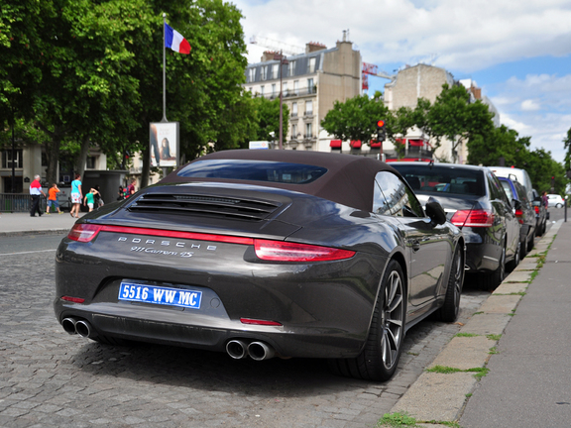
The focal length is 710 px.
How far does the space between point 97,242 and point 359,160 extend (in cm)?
192

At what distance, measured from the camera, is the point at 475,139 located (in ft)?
227

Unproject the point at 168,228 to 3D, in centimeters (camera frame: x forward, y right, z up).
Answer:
(390, -64, -8)

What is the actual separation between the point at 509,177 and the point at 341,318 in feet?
40.0

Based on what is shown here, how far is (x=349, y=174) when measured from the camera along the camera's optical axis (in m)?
4.69

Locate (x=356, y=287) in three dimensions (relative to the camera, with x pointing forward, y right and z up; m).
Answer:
(3.96, 0.39, -0.41)

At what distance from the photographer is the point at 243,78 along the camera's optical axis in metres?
45.6

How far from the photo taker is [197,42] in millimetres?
36636

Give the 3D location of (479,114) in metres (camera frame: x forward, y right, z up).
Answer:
(67.23, 18.35, 9.43)

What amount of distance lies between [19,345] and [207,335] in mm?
1937

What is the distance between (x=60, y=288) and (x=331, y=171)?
182 centimetres

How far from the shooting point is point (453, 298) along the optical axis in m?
6.57

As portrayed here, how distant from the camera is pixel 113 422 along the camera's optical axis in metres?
3.38

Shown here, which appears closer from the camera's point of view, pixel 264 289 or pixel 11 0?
pixel 264 289

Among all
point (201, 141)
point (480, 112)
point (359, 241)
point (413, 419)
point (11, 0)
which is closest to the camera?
point (413, 419)

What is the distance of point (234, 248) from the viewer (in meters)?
3.75

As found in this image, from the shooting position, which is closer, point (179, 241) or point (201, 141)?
point (179, 241)

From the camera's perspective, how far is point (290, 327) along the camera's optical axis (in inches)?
147

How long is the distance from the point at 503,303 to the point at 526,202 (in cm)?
921

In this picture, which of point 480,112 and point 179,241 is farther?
point 480,112

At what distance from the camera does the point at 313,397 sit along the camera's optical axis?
13.2 feet

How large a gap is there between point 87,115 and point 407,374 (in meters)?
30.0

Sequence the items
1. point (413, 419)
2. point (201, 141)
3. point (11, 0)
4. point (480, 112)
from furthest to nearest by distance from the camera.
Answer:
point (480, 112), point (201, 141), point (11, 0), point (413, 419)
